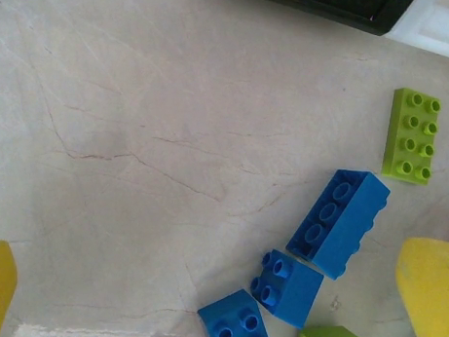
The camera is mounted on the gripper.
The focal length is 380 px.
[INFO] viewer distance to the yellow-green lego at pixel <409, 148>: 10.3 inches
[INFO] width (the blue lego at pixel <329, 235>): 1.4 inches
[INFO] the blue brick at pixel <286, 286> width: 1.3 inches
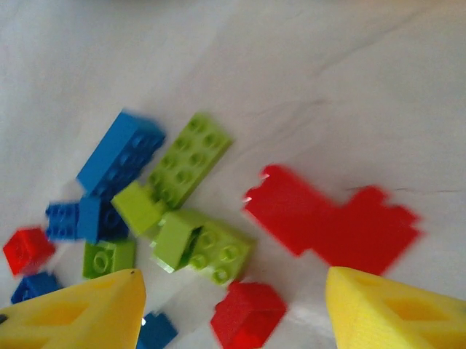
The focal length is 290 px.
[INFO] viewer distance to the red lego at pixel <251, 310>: 5.7 inches
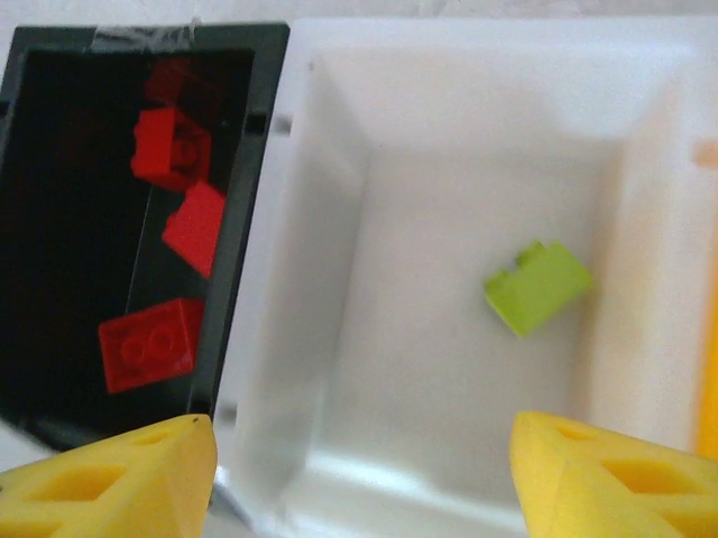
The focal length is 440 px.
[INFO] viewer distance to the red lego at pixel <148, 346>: 8.1 inches
